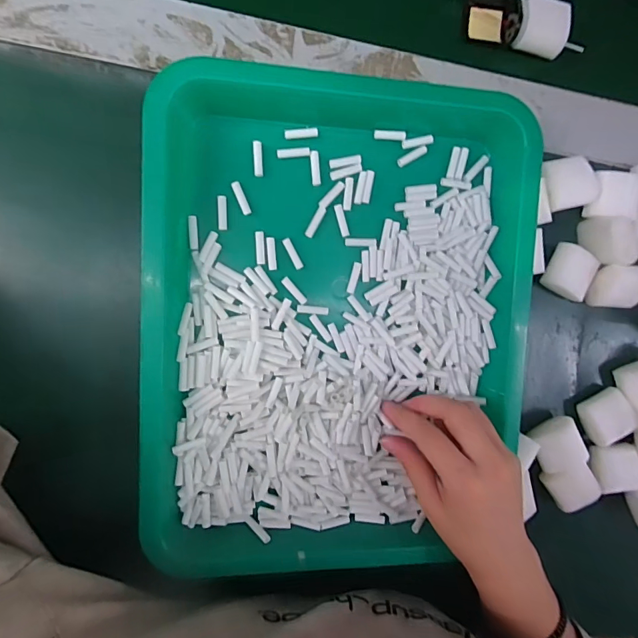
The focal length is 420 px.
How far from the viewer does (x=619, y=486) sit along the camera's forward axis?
1.162 feet

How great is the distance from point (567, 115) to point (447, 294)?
17.0 cm

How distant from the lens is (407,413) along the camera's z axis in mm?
291

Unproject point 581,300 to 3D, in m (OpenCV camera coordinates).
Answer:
(0.203, -0.015, 0.324)

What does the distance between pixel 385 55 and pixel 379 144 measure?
0.064m

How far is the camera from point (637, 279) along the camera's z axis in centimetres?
31.5

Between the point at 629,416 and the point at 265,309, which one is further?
the point at 629,416

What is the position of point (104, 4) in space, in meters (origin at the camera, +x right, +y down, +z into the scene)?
(-0.139, -0.203, 0.267)

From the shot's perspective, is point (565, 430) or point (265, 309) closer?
point (265, 309)

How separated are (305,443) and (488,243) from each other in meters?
0.197

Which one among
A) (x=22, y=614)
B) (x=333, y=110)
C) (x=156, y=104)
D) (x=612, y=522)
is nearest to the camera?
(x=22, y=614)

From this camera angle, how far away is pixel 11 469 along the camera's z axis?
0.274 meters

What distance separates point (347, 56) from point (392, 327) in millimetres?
196

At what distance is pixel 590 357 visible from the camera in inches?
13.69

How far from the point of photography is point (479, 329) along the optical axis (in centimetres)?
31.2

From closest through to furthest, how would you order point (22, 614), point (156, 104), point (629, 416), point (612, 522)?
point (22, 614) < point (156, 104) < point (629, 416) < point (612, 522)

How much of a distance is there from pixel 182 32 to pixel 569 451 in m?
0.418

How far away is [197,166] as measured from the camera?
0.277m

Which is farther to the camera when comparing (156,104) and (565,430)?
(565,430)

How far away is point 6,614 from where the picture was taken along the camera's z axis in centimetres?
19.4

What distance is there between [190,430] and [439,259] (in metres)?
0.215

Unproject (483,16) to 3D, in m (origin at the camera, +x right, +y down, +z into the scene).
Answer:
(0.125, -0.230, 0.315)

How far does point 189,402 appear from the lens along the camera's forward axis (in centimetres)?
28.7
